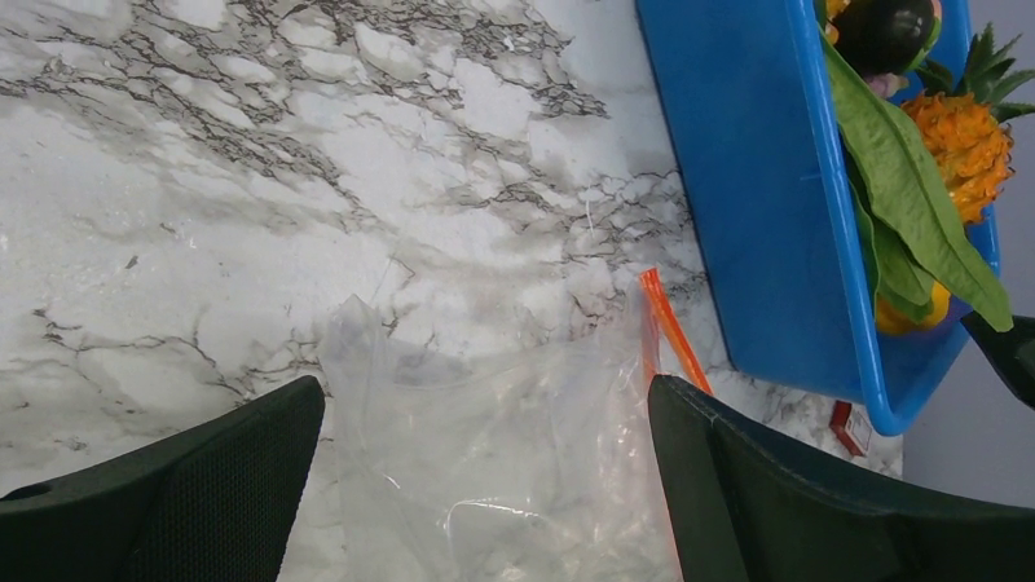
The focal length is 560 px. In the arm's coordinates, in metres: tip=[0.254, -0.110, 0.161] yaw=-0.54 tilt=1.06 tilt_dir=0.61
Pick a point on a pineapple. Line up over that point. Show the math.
Pineapple: at (961, 113)
Spot straight below the gripper: (309, 367)
Gap right in the image ≈ 0.396 m
Gap up in the image ≈ 0.171 m
Image right, in the arm's axes = (cos(yaw), sin(yaw)) = (cos(-0.54), sin(-0.54)) = (0.858, -0.514)
Image up, in the arm's axes = (-sin(yaw), cos(yaw)) = (0.514, 0.858)
Move = gap right × image right + gap up × image up = 0.396 × (0.858, -0.514) + 0.171 × (0.514, 0.858) = (0.428, -0.057) m
New position = tip + move = (0.254, -0.110) + (0.428, -0.057) = (0.682, -0.167) m
Length of the move = √(0.428² + (-0.057)²) = 0.432 m
Lined up before moving (within 0.02 m)? 0.432 ≥ 0.02, so no
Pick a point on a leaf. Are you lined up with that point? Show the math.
Leaf: at (912, 207)
Spot straight below the gripper: (309, 367)
Gap right in the image ≈ 0.313 m
Gap up in the image ≈ 0.093 m
Image right, in the arm's axes = (cos(yaw), sin(yaw)) = (cos(-0.54), sin(-0.54)) = (0.858, -0.514)
Image up, in the arm's axes = (-sin(yaw), cos(yaw)) = (0.514, 0.858)
Move = gap right × image right + gap up × image up = 0.313 × (0.858, -0.514) + 0.093 × (0.514, 0.858) = (0.316, -0.081) m
New position = tip + move = (0.254, -0.110) + (0.316, -0.081) = (0.570, -0.191) m
Length of the move = √(0.316² + (-0.081)²) = 0.326 m
Lined up (within 0.02 m)? 0.326 ≥ 0.02, so no
